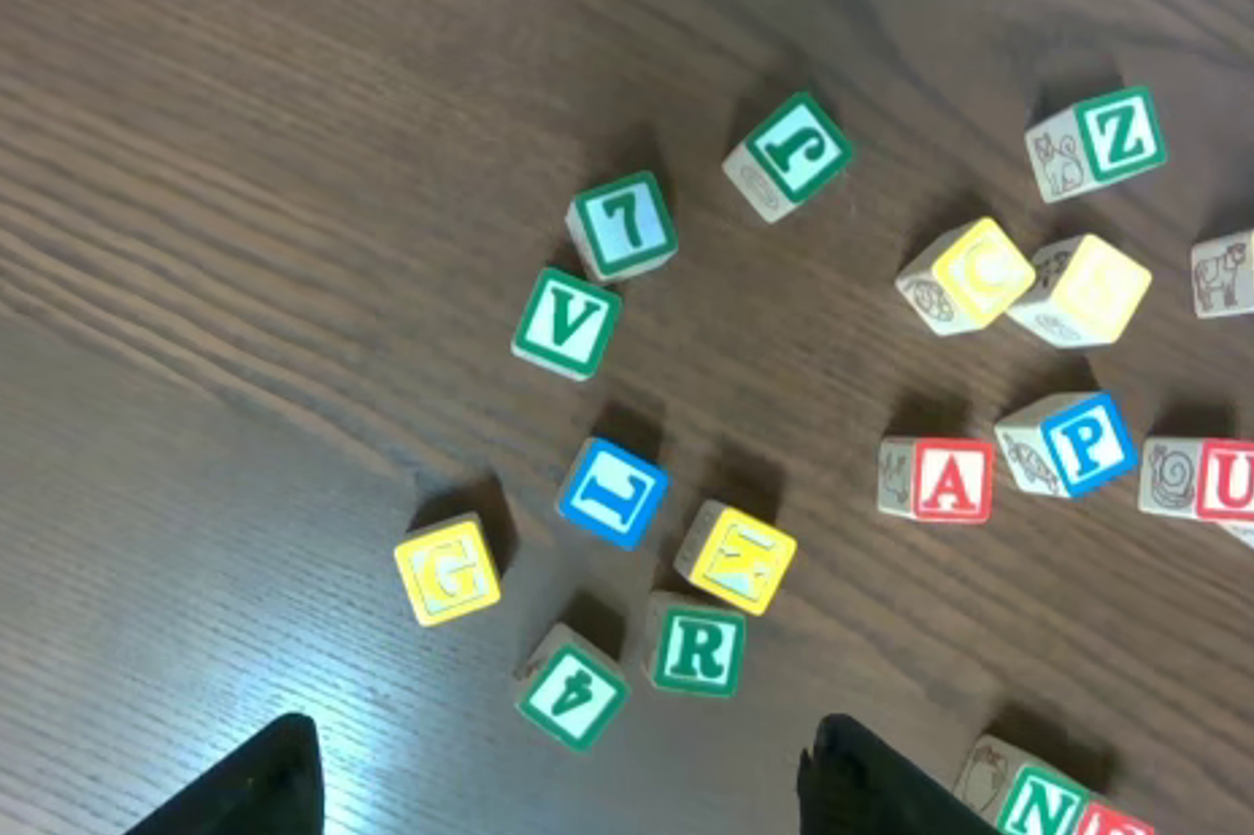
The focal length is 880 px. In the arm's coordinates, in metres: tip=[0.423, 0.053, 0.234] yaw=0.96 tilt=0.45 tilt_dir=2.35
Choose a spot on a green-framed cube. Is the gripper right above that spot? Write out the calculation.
Green-framed cube: at (568, 320)
Spot straight below the gripper: (494, 536)
Offset right in the image ≈ 0.024 m
Offset up in the image ≈ 0.078 m
Image right, in the arm's axes = (cos(yaw), sin(yaw)) = (cos(0.96), sin(0.96)) = (0.574, 0.819)
Image up, in the arm's axes = (-sin(yaw), cos(yaw)) = (-0.819, 0.574)
Move = offset right · image right + offset up · image up = 0.024 · (0.574, 0.819) + 0.078 · (-0.819, 0.574) = (-0.050, 0.064) m
New position = tip + move = (0.423, 0.053) + (-0.050, 0.064) = (0.373, 0.117) m
Distance to move = √((-0.050)² + 0.064²) = 0.081 m
Lined up (within 0.02 m)? 0.081 ≥ 0.02, so no
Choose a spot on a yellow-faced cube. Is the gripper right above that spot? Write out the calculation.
Yellow-faced cube: at (444, 560)
Spot straight below the gripper: (494, 536)
Offset right in the image ≈ -0.018 m
Offset up in the image ≈ -0.005 m
Image right, in the arm's axes = (cos(yaw), sin(yaw)) = (cos(0.96), sin(0.96)) = (0.574, 0.819)
Image up, in the arm's axes = (-sin(yaw), cos(yaw)) = (-0.819, 0.574)
Move = offset right · image right + offset up · image up = -0.018 · (0.574, 0.819) + (-0.005) · (-0.819, 0.574) = (-0.006, -0.018) m
New position = tip + move = (0.423, 0.053) + (-0.006, -0.018) = (0.417, 0.035) m
Distance to move = √((-0.006)² + (-0.018)²) = 0.019 m
Lined up (within 0.02 m)? 0.019 < 0.02, so yes
